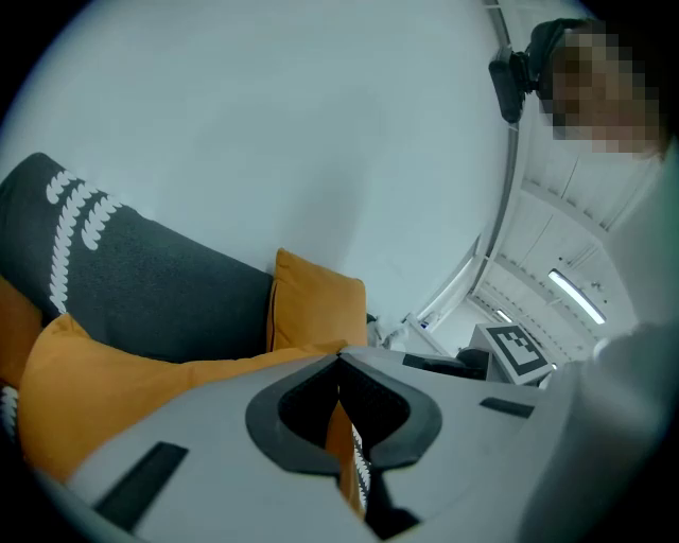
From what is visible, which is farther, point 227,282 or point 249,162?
point 227,282

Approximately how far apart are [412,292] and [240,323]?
113.9cm

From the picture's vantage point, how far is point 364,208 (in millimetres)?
486

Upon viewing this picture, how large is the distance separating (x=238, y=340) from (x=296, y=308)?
18.1 centimetres

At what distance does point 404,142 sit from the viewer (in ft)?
1.343

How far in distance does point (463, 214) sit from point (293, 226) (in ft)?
3.855

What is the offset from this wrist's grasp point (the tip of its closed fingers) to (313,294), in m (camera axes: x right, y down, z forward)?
(-0.063, -0.001, 0.262)

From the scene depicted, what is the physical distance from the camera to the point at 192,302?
257 mm

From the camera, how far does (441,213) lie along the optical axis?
30.03 inches

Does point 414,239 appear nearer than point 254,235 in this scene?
No

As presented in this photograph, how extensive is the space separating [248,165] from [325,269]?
305mm

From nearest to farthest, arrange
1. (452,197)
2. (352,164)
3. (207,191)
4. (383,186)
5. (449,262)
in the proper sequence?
(207,191) → (352,164) → (383,186) → (452,197) → (449,262)

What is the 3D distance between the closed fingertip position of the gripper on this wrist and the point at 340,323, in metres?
0.323

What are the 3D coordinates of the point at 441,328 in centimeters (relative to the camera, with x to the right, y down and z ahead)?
(347.1, 187.3, 461.2)

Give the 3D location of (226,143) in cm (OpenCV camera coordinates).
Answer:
(-21.0, -24.5, 22.0)

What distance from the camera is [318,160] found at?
334 millimetres

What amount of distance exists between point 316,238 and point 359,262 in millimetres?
228

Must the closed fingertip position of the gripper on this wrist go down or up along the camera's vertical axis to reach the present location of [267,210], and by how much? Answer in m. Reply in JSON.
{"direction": "up", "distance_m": 0.197}

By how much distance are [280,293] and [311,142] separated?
344 millimetres

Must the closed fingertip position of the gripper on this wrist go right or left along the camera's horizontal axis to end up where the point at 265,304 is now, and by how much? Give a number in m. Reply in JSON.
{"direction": "left", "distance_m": 0.193}

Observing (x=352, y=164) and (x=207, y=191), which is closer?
(x=207, y=191)

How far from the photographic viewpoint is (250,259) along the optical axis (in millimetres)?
385

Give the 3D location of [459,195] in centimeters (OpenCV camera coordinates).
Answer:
(73.5, -45.7, 77.0)

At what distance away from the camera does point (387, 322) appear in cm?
73.4

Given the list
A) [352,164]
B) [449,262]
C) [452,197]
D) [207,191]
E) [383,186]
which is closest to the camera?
[207,191]

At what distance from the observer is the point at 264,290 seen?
0.393m

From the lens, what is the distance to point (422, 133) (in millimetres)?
414
